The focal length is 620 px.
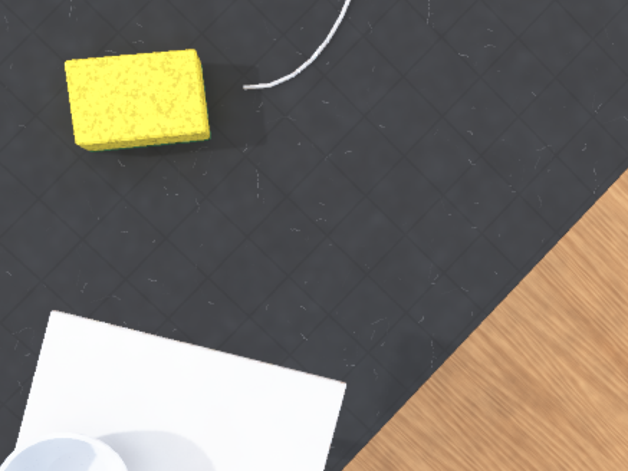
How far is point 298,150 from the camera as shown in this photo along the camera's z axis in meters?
0.605

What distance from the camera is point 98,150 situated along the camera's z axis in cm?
58.7

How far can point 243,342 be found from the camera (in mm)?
597

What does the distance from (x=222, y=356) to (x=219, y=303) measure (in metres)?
0.192

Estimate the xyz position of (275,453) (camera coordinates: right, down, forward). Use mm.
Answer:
(-26, 146, 407)

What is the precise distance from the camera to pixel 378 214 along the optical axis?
0.608m

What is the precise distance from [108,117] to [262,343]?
0.249 metres

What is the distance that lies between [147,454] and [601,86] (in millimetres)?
543

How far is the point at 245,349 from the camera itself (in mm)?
596

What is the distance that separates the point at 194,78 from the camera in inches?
22.12

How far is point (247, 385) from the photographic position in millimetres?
408

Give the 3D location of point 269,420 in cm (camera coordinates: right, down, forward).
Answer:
(-3.0, 12.4, 40.8)

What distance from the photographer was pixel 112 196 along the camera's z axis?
0.595 m

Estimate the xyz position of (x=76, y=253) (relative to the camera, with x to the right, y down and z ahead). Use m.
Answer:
(-0.224, 0.018, 0.591)

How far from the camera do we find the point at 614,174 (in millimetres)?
622
